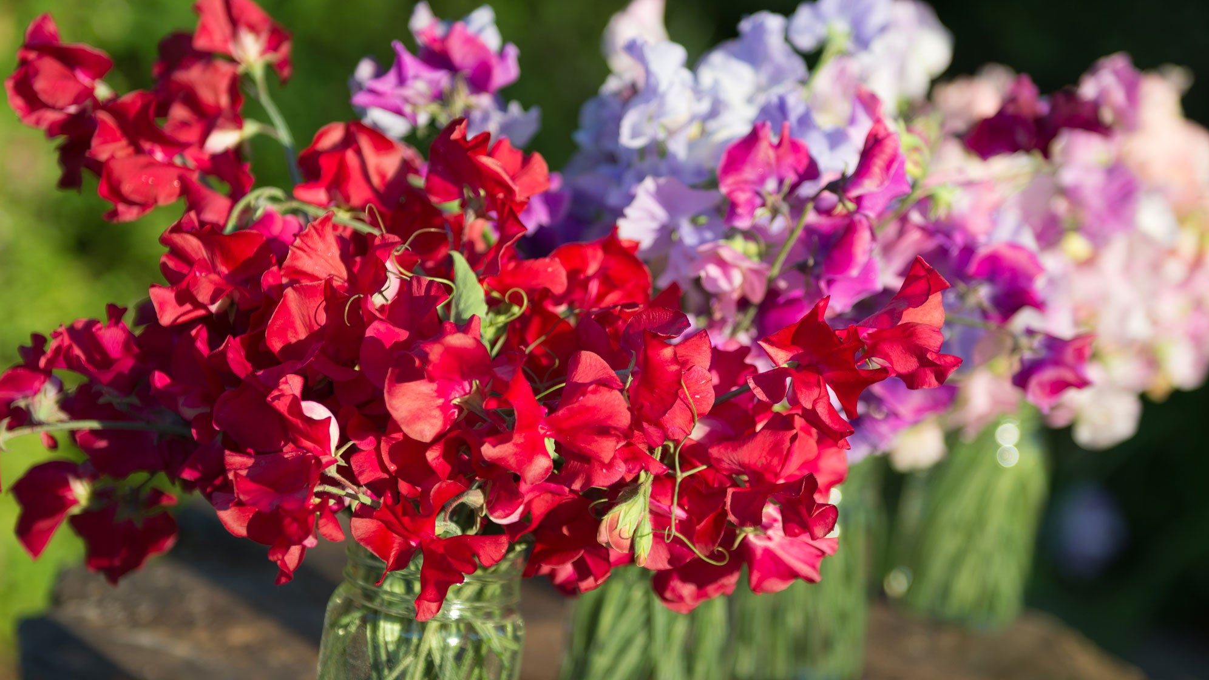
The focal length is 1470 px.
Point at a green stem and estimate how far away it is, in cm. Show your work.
Location: (275, 118)
Edge pixels: (254, 65), (300, 181)
Size in pixels = √((300 − 254)² + (181 − 65)²) = 125 px
True size ≈ 4.7 cm
Depth = focal length × true size / size in pixels = 1470 × 4.7 / 125 = 55.3 cm
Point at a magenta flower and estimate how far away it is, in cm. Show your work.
Location: (467, 48)
Edge pixels: (410, 17), (518, 76)
Size in pixels = √((518 − 410)² + (76 − 17)²) = 123 px
True size ≈ 4.8 cm
Depth = focal length × true size / size in pixels = 1470 × 4.8 / 123 = 57.4 cm
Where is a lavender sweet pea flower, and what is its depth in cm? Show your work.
Location: (662, 101)
Edge pixels: (661, 142), (664, 42)
Size in pixels = √((664 − 661)² + (142 − 42)²) = 100 px
True size ≈ 3.9 cm
Depth = focal length × true size / size in pixels = 1470 × 3.9 / 100 = 57.3 cm
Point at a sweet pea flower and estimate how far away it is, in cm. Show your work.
Location: (907, 54)
Edge pixels: (887, 110), (928, 6)
Size in pixels = √((928 − 887)² + (110 − 6)²) = 112 px
True size ≈ 5.4 cm
Depth = focal length × true size / size in pixels = 1470 × 5.4 / 112 = 70.9 cm
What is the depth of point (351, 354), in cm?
47.1
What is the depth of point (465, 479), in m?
0.475
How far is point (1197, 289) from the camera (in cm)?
86.1
